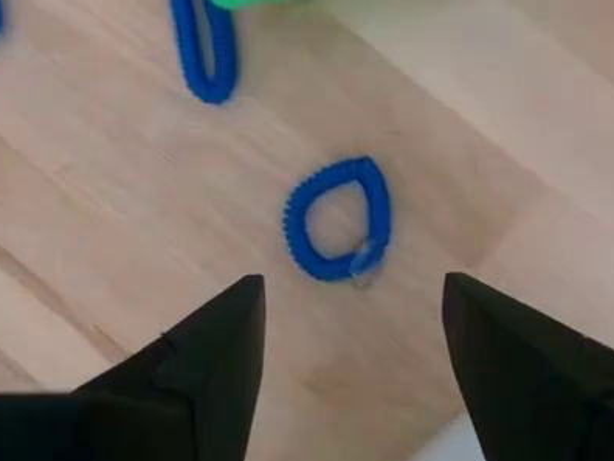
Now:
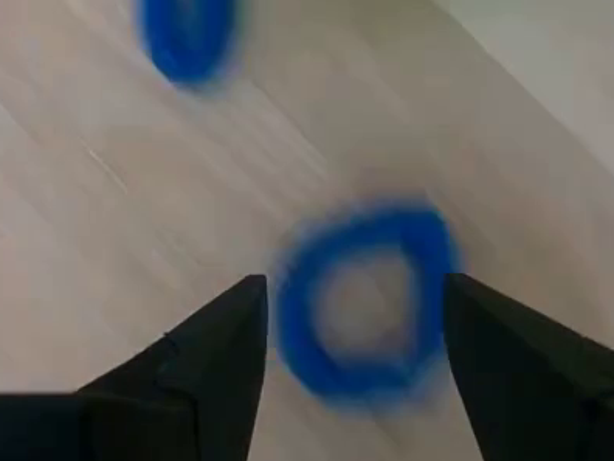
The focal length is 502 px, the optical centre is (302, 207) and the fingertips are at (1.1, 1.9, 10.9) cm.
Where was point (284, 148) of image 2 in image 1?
[278, 133]
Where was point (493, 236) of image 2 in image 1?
[409, 171]
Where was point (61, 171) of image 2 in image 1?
[141, 165]
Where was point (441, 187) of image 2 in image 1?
[375, 146]
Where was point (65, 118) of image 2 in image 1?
[141, 132]
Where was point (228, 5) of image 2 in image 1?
[235, 55]
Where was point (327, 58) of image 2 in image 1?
[297, 76]
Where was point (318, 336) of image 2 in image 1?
[312, 242]
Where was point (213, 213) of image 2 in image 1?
[239, 178]
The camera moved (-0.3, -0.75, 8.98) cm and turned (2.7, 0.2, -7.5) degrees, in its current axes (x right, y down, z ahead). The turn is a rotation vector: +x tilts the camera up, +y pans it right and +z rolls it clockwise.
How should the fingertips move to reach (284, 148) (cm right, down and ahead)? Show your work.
Same point in image 1: (278, 133)
Lens distortion: small
With the camera's turn undone = (278, 133) rotated by (-2.7, -0.2, 7.5) degrees = (285, 154)
Parallax in y = 154 - 148 = 6 px, too small to triangulate
Depth by eye ≈ 13.5 cm
Right of the camera = (x - centre x) * depth / focal length = (284 - 302) * 13.5 / 502 = -0.5 cm
Down from the camera = (y - centre y) * depth / focal length = (148 - 207) * 13.5 / 502 = -1.6 cm
From the fingertips = (right, down, depth) - fingertips = (-0.5, -1.6, 13.5) - (1.1, 1.9, 10.9) = (-1.6, -3.5, 2.6) cm
Would the fingertips close on that exact spot? no
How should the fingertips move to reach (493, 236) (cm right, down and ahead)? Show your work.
Same point in image 1: (409, 171)
Lens distortion: small
With the camera's turn undone = (409, 171) rotated by (-2.7, -0.2, 7.5) degrees = (409, 209)
Parallax in x = 409 - 493 = -84 px
Pixels from centre = 409 - 302 = 107 px
Depth = (focal length * move right - pixels from centre * move ahead) / parallax = (502 * (-0.3) - 107 * 8.98) / (-84) = (-150.6 - 960.86) / (-84) = -1111.46 / (-84) = 13.2 cm
Right of the camera = (x - centre x) * depth / focal length = (493 - 302) * 13.2 / 502 = 5.0 cm
Down from the camera = (y - centre y) * depth / focal length = (236 - 207) * 13.2 / 502 = 0.8 cm
From the fingertips = (right, down, depth) - fingertips = (5.0, 0.8, 13.2) - (1.1, 1.9, 10.9) = (3.9, -1.1, 2.3) cm
Would the fingertips close on that exact spot? no
